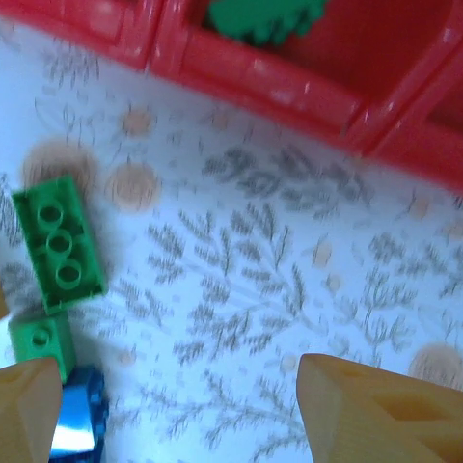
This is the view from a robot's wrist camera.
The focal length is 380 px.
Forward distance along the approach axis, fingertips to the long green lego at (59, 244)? 105 millimeters
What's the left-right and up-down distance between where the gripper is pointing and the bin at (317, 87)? right: 69 millimeters and up: 58 millimeters
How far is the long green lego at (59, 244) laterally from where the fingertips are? left: 61 millimeters
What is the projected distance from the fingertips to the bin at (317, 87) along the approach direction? 124 millimeters
